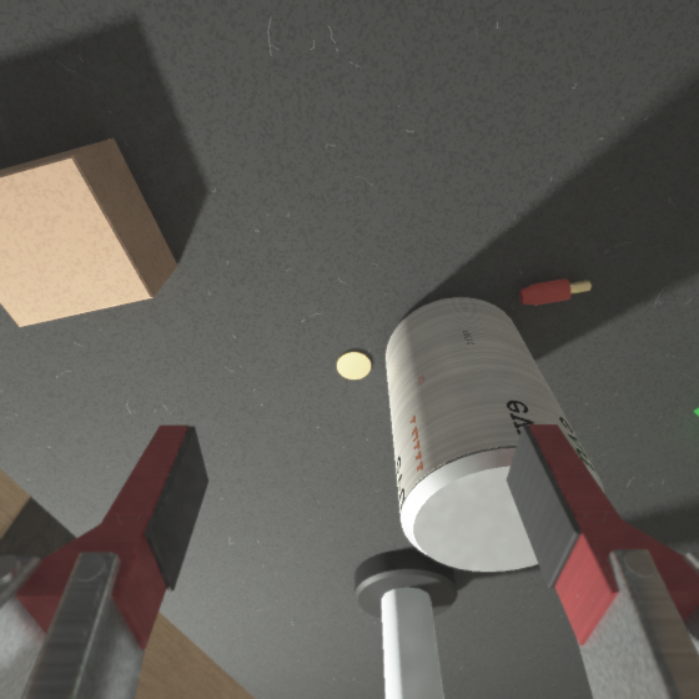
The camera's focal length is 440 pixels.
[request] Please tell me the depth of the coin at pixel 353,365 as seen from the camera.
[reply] approx. 0.254m
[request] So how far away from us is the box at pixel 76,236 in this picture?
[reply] approx. 0.177m
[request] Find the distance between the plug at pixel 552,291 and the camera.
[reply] approx. 0.216m
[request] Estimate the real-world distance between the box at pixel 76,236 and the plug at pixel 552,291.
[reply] approx. 0.215m
